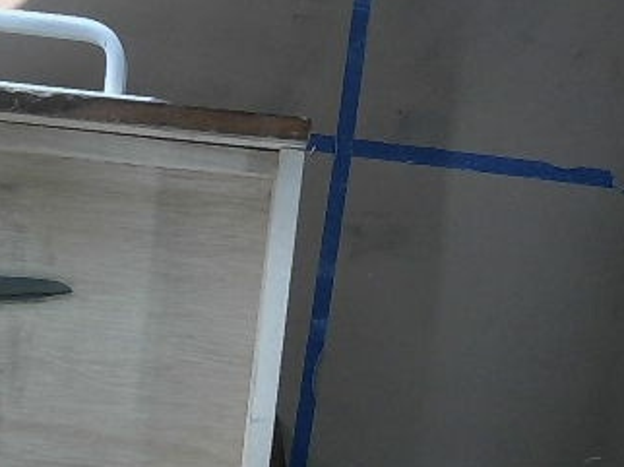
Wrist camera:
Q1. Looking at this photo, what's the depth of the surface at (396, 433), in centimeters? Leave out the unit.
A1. 52.5

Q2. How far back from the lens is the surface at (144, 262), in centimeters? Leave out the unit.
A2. 39.1

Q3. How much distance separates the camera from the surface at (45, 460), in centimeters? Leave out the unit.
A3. 38.8

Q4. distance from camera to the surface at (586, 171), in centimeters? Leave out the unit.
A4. 51.6

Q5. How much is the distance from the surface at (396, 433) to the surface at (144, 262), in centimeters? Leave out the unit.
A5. 20.8

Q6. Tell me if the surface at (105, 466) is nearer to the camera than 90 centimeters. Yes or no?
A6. yes

